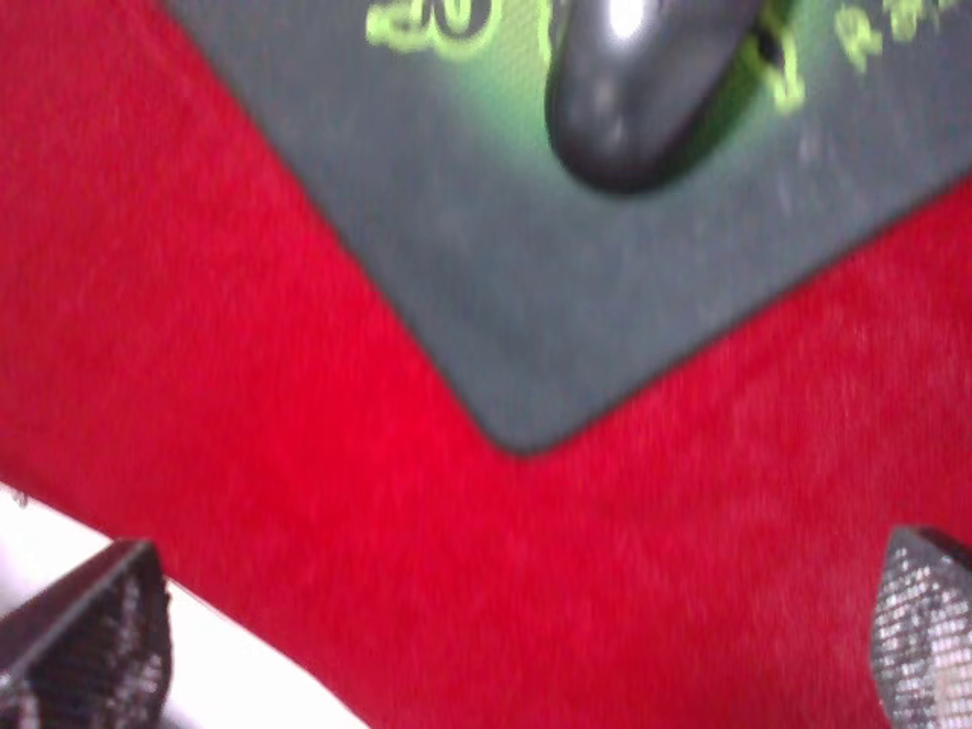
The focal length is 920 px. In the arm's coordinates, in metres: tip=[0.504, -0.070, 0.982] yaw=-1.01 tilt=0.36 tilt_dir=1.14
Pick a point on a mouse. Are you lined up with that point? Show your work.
Mouse: at (640, 67)
Spot straight below the gripper: (600, 389)
Error right in the picture ~ 0.012 m
Error up in the picture ~ 0.108 m
Picture right, in the arm's axes = (cos(yaw), sin(yaw)) = (cos(-1.01), sin(-1.01)) = (0.532, -0.847)
Picture up, in the arm's axes = (-sin(yaw), cos(yaw)) = (0.847, 0.532)
Move = error right * picture right + error up * picture up = 0.012 * (0.532, -0.847) + 0.108 * (0.847, 0.532) = (0.098, 0.047) m
Goal = tip + move = (0.504, -0.070) + (0.098, 0.047) = (0.602, -0.023) m
Distance to move = sqrt(0.098**2 + 0.047**2) = 0.109 m
Lined up (within 0.02 m)? 0.109 >= 0.02, so no
